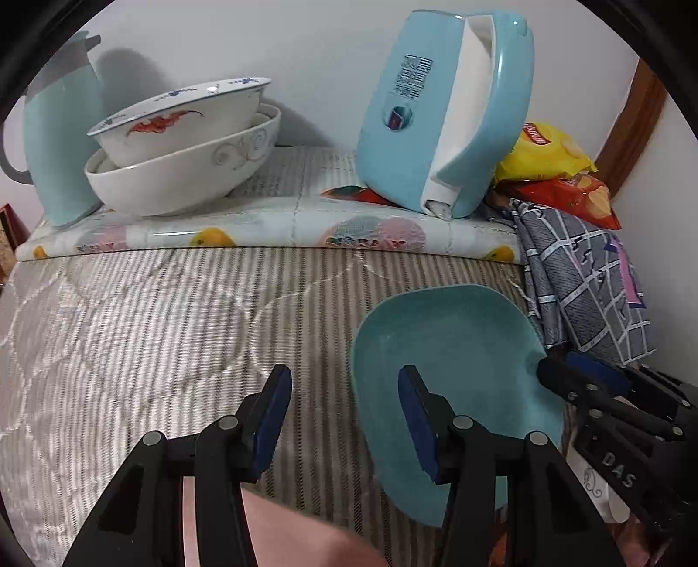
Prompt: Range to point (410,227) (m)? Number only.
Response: 0.196

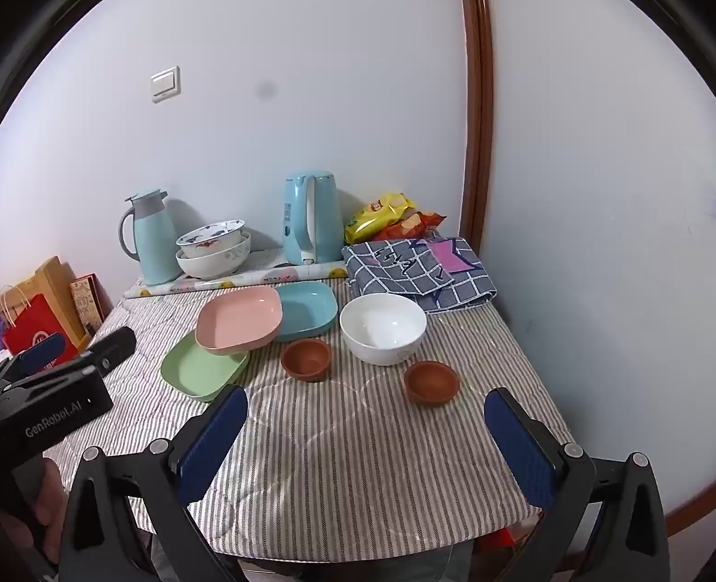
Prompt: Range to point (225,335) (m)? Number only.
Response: 0.409

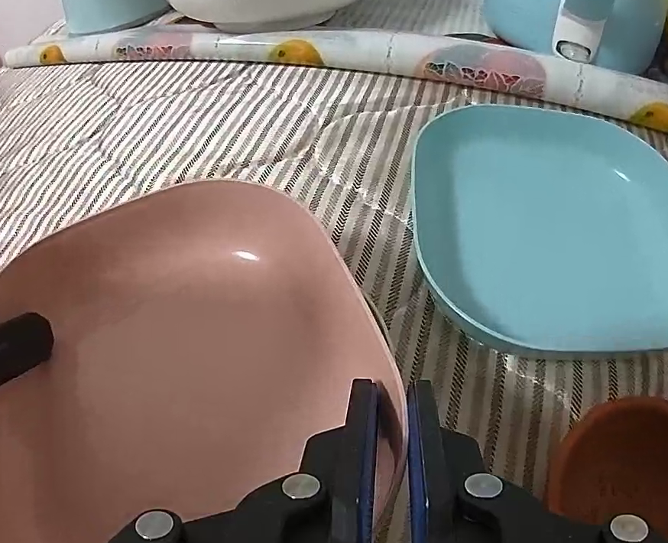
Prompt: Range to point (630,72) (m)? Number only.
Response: 0.273

